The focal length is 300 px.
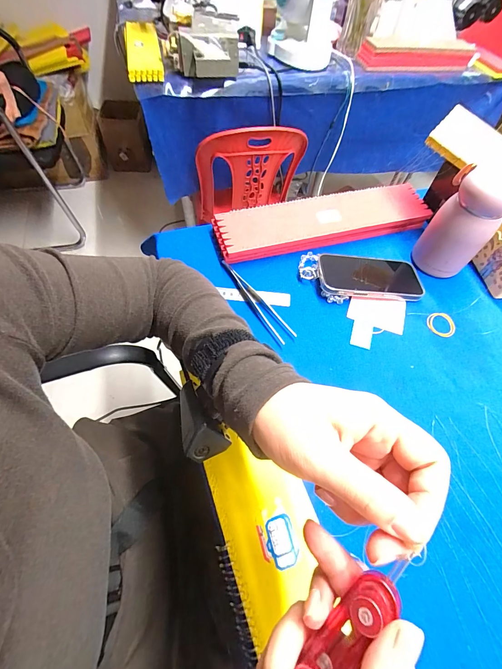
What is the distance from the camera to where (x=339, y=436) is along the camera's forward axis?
0.15m

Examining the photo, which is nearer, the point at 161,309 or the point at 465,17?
the point at 161,309

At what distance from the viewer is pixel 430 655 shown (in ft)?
0.77

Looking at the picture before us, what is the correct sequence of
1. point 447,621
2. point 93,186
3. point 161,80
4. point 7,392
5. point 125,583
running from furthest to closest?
point 93,186, point 161,80, point 125,583, point 447,621, point 7,392

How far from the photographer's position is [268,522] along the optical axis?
10.41 inches

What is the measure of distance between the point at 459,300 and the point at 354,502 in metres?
0.41

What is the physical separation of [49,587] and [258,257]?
1.321 feet

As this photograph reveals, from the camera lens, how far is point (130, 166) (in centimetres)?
173.4

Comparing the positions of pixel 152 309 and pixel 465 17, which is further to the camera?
pixel 465 17

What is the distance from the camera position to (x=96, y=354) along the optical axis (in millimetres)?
475

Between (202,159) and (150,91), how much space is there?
19.6cm

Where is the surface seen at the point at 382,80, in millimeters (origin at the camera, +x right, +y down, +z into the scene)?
(401, -772, 874)

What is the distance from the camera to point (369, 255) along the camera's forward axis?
0.45 meters

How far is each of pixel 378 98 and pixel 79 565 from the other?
1265mm

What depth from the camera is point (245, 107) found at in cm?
86.3

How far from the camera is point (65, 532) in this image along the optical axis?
0.23 m

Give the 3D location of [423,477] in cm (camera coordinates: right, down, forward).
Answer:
(8.6, 7.1, 14.4)

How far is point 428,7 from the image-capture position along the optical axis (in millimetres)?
875

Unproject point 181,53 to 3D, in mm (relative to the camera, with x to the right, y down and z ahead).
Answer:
(-171, -697, 734)

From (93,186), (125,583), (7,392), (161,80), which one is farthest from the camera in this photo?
(93,186)

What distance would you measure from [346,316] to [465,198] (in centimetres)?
21.4

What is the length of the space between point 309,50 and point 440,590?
4.058ft

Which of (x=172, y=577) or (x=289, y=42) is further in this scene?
(x=289, y=42)
